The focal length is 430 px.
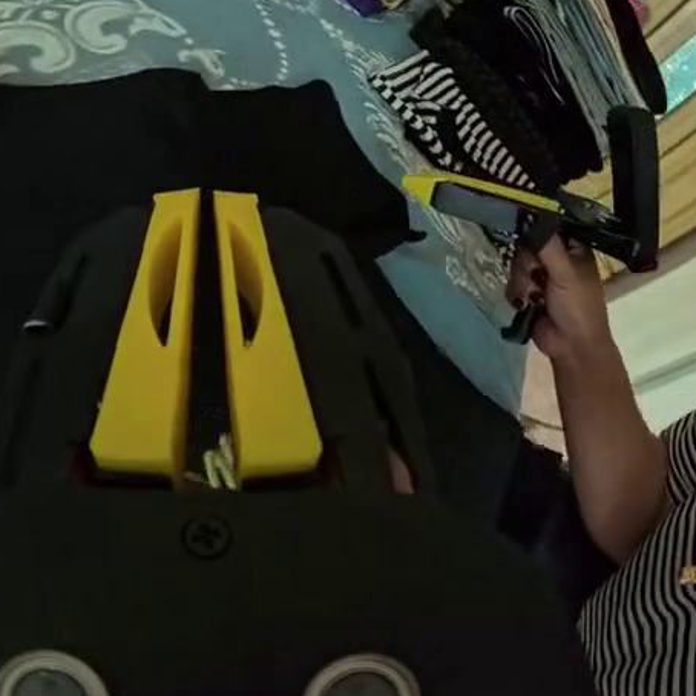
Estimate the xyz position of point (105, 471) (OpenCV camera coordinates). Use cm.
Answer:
(-3.7, 2.2, 6.2)

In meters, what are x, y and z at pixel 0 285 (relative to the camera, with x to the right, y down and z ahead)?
(-0.171, -0.021, 0.168)

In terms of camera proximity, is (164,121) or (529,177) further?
(529,177)

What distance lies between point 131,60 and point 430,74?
0.46m

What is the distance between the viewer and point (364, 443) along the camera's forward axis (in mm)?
75

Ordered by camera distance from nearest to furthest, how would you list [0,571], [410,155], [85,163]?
[0,571] → [85,163] → [410,155]

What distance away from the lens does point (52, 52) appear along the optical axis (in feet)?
0.67

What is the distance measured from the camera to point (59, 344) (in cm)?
6.8

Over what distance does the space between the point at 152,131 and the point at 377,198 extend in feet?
0.70

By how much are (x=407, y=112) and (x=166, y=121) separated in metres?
0.32

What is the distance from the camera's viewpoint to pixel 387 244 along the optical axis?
374 mm

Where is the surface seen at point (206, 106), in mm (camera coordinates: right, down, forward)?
(-103, -183, 280)

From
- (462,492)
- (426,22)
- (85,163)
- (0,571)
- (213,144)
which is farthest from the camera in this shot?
(426,22)

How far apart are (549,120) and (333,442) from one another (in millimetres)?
796

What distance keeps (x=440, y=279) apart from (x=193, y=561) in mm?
408

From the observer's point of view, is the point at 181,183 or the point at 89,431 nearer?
the point at 89,431

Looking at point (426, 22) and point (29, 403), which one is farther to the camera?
point (426, 22)

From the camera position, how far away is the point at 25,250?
0.586ft

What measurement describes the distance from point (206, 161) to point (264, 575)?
28.5 cm

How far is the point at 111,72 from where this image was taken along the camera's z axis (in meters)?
0.24

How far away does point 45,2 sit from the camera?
198mm

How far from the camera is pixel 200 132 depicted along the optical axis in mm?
272

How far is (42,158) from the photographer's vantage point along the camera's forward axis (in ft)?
0.61
